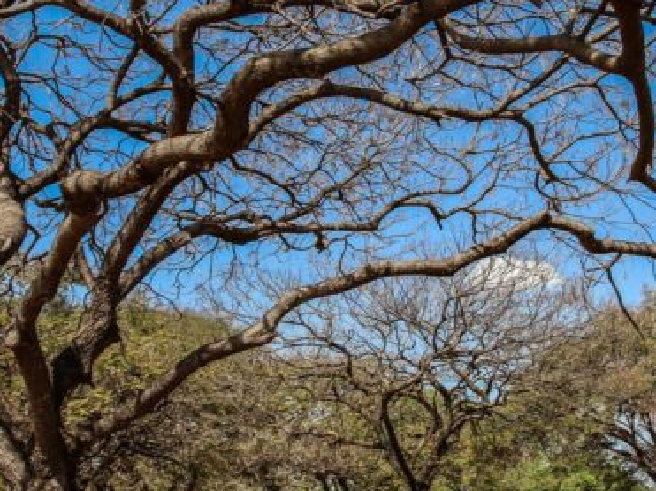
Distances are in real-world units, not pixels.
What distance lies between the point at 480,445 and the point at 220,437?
190 inches

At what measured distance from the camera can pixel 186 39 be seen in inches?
194

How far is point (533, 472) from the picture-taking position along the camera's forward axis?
4393 cm

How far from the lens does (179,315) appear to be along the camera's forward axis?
26.1 ft

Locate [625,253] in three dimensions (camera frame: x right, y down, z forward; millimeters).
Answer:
(1886, 51, 5426)

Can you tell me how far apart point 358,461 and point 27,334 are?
20537mm

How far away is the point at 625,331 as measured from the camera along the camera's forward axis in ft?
74.8

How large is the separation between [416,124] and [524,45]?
3.02 meters

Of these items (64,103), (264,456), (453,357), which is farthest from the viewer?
(264,456)

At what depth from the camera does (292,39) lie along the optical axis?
16.7ft

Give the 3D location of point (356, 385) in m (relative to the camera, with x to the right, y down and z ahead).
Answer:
(0.41, 1.99, 12.40)

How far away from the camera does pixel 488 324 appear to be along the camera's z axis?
40.1ft

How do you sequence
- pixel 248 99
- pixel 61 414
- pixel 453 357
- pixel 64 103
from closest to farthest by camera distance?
pixel 248 99 < pixel 61 414 < pixel 64 103 < pixel 453 357

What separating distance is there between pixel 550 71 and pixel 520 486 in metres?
43.4

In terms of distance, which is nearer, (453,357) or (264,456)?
(453,357)

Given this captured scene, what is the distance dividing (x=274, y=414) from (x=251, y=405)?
484 millimetres

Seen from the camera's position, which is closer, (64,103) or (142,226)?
(142,226)

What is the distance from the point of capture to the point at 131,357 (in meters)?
16.3

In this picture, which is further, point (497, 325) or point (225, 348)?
point (497, 325)

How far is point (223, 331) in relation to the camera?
17.0 m

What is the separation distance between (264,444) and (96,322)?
14531 mm

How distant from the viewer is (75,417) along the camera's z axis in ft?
50.4

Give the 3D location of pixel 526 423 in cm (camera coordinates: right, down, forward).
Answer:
(315, 282, 1369)
